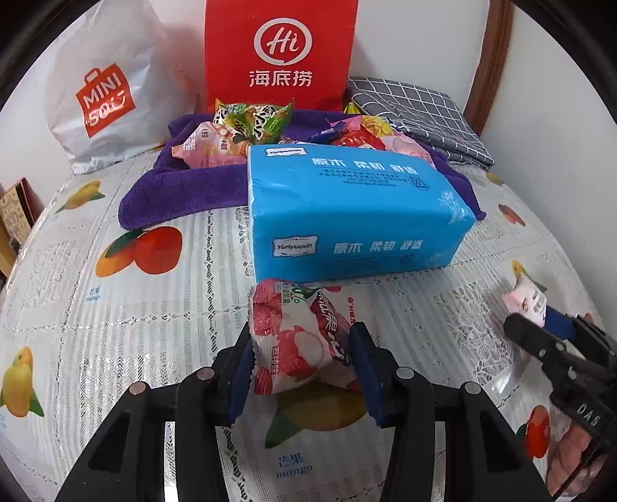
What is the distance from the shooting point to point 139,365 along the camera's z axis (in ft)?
0.34

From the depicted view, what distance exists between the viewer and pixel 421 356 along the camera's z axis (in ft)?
0.40

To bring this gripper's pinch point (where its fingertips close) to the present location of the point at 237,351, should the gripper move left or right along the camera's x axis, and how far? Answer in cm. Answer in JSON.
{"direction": "left", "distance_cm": 2.6}

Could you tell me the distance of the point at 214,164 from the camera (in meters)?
0.18

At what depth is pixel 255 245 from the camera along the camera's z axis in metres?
0.12

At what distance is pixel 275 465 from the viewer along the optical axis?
0.08 meters

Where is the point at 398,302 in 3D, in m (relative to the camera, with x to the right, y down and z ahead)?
(0.063, 0.023, 0.147)

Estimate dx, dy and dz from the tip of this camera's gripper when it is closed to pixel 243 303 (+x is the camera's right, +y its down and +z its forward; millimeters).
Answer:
(-36, -14, 7)

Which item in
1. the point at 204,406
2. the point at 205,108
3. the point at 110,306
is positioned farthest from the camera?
the point at 205,108

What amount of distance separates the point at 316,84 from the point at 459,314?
0.36 m

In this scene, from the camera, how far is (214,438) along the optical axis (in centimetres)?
5.1

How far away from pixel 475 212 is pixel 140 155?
46.5cm

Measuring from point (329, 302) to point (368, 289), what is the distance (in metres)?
0.04

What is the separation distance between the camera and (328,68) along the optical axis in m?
0.27

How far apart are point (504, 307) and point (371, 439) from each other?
0.529ft

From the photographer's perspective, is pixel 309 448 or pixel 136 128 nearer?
pixel 309 448

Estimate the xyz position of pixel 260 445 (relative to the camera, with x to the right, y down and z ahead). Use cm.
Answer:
(-2.0, 8.2, 8.6)

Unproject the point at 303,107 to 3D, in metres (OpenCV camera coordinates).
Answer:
(-0.001, -0.257, 0.317)

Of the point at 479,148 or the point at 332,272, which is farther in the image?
the point at 479,148

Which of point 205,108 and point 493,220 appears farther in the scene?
point 205,108

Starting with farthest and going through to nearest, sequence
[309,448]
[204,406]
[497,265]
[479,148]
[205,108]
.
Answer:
[479,148] > [205,108] > [497,265] > [309,448] > [204,406]

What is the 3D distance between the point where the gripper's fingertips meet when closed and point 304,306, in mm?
30

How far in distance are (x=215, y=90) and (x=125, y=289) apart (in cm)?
30.8

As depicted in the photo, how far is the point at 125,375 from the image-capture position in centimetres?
9.6

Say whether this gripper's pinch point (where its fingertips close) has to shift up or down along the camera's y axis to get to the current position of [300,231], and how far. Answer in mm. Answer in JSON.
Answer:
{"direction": "up", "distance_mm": 53}

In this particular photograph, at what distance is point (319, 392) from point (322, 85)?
0.40 m

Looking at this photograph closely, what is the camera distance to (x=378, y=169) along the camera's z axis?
0.14 m
